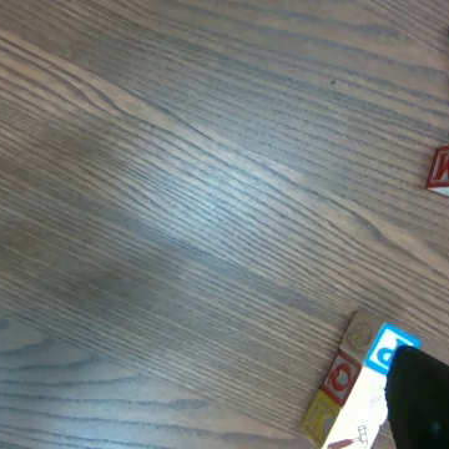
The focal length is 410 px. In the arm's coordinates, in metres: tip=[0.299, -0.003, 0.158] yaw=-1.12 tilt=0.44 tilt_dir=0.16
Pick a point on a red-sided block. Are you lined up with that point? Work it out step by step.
Red-sided block: pixel (344, 372)
Going straight down, the gripper lands at: (133, 269)
Gap right in the picture ≈ 0.138 m
Gap up in the picture ≈ -0.067 m
Picture right, in the arm's axes = (cos(yaw), sin(yaw)) = (cos(-1.12), sin(-1.12)) = (0.436, -0.900)
Picture up, in the arm's axes = (-sin(yaw), cos(yaw)) = (0.900, 0.436)
Move = gap right × picture right + gap up × picture up = 0.138 × (0.436, -0.900) + (-0.067) × (0.900, 0.436) = (0.000, -0.153) m
Goal = tip + move = (0.299, -0.003) + (0.000, -0.153) = (0.299, -0.156) m
Distance to move = √(0.000² + (-0.153)²) = 0.153 m
Lined up (within 0.02 m)? 0.153 ≥ 0.02, so no
